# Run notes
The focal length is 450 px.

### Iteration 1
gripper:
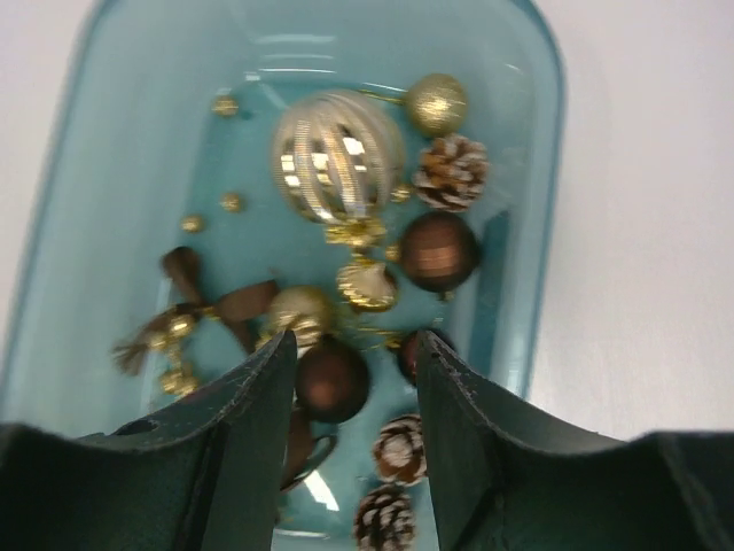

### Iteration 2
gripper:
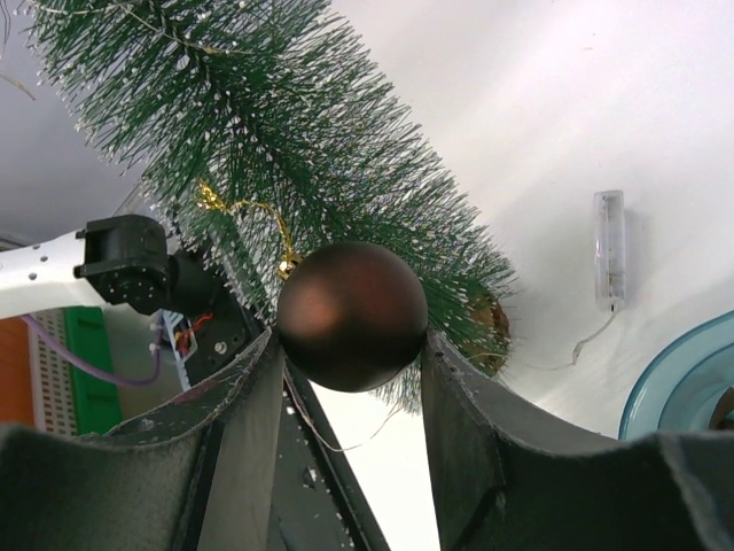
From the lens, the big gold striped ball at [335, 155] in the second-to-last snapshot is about 243 mm away.
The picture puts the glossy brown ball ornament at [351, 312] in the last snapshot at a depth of 127 mm.
